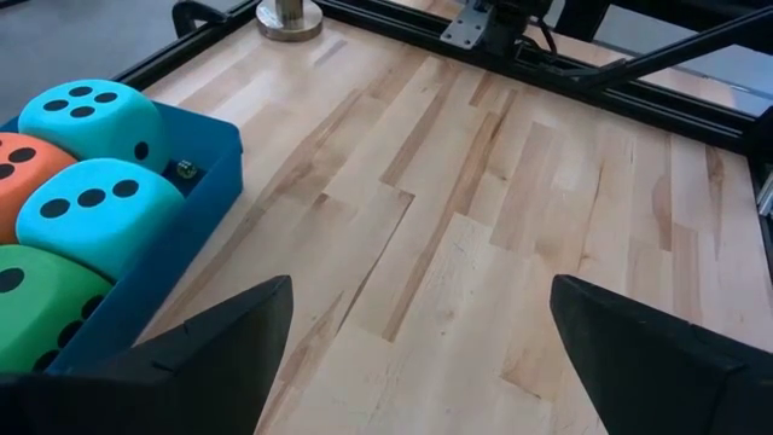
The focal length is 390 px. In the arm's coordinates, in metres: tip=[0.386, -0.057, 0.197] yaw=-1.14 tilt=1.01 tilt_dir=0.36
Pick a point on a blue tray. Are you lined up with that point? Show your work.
Blue tray: at (198, 207)
Spot straight below the gripper: (371, 429)
Error right in the picture ≈ -0.151 m
Error up in the picture ≈ 0.154 m
Picture right, in the arm's axes = (cos(yaw), sin(yaw)) = (cos(-1.14), sin(-1.14)) = (0.418, -0.909)
Picture up, in the arm's axes = (-sin(yaw), cos(yaw)) = (0.909, 0.418)
Move = error right × picture right + error up × picture up = -0.151 × (0.418, -0.909) + 0.154 × (0.909, 0.418) = (0.077, 0.202) m
Goal = tip + move = (0.386, -0.057) + (0.077, 0.202) = (0.463, 0.145) m
Distance to move = √(0.077² + 0.202²) = 0.216 m
Lined up (within 0.02 m)? 0.216 ≥ 0.02, so no
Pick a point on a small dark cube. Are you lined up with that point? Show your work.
Small dark cube: at (185, 169)
Spot straight below the gripper: (371, 429)
Error right in the picture ≈ -0.193 m
Error up in the picture ≈ 0.226 m
Picture right, in the arm's axes = (cos(yaw), sin(yaw)) = (cos(-1.14), sin(-1.14)) = (0.418, -0.909)
Picture up, in the arm's axes = (-sin(yaw), cos(yaw)) = (0.909, 0.418)
Move = error right × picture right + error up × picture up = -0.193 × (0.418, -0.909) + 0.226 × (0.909, 0.418) = (0.125, 0.270) m
Goal = tip + move = (0.386, -0.057) + (0.125, 0.270) = (0.511, 0.213) m
Distance to move = √(0.125² + 0.270²) = 0.298 m
Lined up (within 0.02 m)? 0.298 ≥ 0.02, so no
